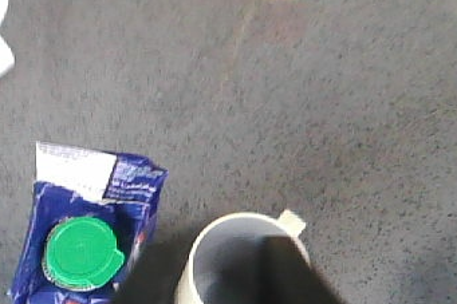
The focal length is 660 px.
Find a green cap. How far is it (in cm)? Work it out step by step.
Location: (82, 259)
Opposite edges: (44, 253), (122, 253)
Size in the image = 122 - 44 = 78 px
Physical size ~ 3.5 cm
Distance from the camera = focal length * physical size / size in the image = 660 * 3.5 / 78 = 29.6 cm
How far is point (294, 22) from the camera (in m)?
0.685
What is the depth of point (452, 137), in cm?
63.8
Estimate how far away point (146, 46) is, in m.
0.628
